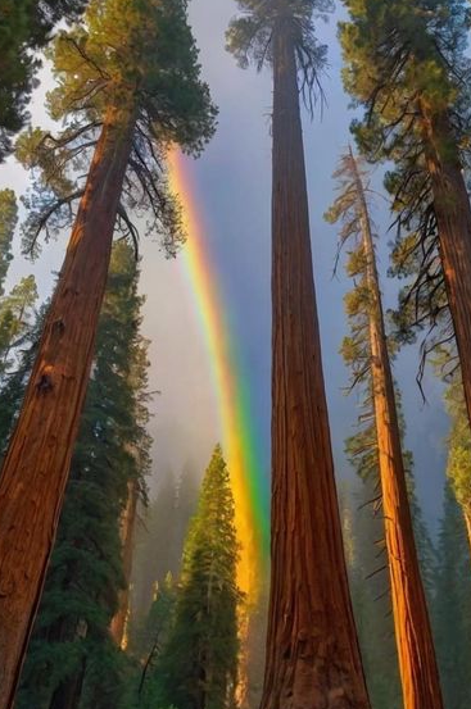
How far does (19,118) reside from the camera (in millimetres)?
7688

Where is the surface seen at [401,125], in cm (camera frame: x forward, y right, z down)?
(1032, 295, -409)

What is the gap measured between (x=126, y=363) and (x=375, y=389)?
7.87 m

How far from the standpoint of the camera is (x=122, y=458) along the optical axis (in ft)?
52.1

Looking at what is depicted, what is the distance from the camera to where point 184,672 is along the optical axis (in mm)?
19790

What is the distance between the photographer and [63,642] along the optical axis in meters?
12.9

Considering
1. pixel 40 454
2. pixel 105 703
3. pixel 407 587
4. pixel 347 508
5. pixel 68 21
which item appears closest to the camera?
pixel 40 454

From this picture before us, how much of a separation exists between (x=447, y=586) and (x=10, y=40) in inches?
1625

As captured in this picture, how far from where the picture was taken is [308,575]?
549 centimetres

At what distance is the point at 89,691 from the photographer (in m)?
19.5

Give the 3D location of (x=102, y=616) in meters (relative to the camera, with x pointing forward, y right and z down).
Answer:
(13.66, -3.14, 6.18)

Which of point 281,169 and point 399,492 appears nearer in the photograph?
point 281,169

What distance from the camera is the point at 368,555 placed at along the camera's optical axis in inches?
1839

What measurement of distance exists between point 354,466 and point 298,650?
28.4 feet

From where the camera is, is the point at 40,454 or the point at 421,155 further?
the point at 421,155

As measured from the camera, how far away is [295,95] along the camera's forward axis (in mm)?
10441

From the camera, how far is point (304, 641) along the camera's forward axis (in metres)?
5.15

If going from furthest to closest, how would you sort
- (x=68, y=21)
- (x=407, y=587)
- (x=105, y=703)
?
(x=105, y=703) > (x=407, y=587) > (x=68, y=21)

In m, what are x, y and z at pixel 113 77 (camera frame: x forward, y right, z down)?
(9.84, -2.05, -4.66)

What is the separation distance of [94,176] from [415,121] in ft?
16.8

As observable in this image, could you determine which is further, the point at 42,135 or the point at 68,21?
the point at 42,135

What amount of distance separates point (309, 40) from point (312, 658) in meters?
12.2

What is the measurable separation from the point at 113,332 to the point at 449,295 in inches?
469
